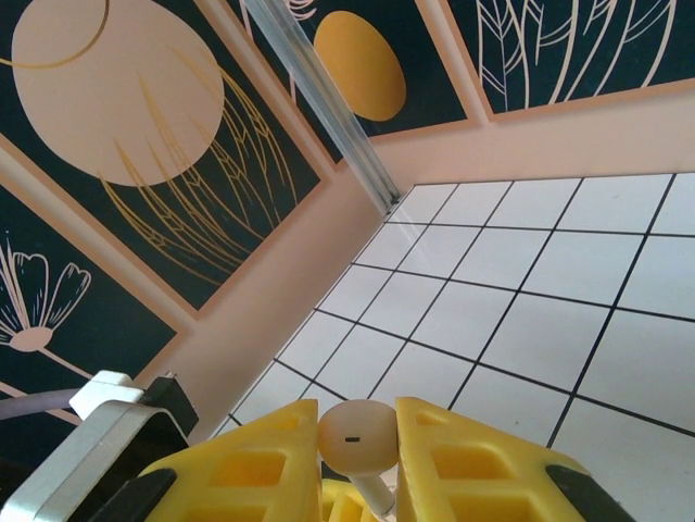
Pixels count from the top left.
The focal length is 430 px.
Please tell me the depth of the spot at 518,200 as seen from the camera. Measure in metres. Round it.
It's about 0.60 metres away.

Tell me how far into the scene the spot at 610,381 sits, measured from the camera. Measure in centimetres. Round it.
It's about 36 centimetres away.

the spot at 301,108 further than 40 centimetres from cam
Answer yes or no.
Yes.

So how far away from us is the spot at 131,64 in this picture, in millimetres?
Around 567 millimetres.

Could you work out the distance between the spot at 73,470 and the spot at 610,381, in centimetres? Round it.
Approximately 39 centimetres.

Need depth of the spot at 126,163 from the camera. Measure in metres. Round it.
0.58 metres, roughly.

